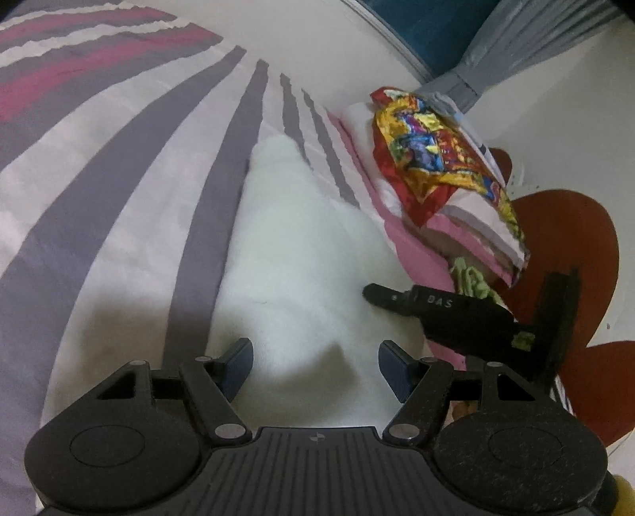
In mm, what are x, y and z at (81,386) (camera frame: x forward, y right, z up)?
(91, -102, -49)

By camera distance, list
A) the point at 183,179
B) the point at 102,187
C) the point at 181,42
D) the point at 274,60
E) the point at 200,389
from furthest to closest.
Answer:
the point at 274,60 → the point at 181,42 → the point at 183,179 → the point at 102,187 → the point at 200,389

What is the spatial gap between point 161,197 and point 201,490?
0.204 meters

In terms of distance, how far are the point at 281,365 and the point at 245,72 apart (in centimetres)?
76.8

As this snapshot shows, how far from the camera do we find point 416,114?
28.99 inches

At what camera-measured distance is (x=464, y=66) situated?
919mm

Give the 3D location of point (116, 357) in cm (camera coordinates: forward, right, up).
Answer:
(11.2, -9.4, -3.9)

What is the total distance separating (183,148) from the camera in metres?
0.250

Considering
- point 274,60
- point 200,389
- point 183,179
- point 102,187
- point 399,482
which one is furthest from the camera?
point 274,60

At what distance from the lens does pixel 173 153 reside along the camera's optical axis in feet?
0.768

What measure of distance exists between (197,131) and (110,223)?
192 millimetres

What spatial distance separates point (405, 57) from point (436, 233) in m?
0.889

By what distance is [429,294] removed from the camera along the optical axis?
0.201 metres

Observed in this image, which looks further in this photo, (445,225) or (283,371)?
(445,225)

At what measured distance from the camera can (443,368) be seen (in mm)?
94

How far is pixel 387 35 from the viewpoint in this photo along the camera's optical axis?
89.0 cm

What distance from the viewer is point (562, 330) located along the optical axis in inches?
5.24

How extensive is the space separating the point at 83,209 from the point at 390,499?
0.662 feet

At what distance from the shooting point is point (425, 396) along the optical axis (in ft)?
0.250

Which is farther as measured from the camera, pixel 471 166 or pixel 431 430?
pixel 471 166

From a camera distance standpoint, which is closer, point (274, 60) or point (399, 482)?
point (399, 482)

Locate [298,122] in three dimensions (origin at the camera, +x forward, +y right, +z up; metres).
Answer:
(0.614, -0.043, 0.345)
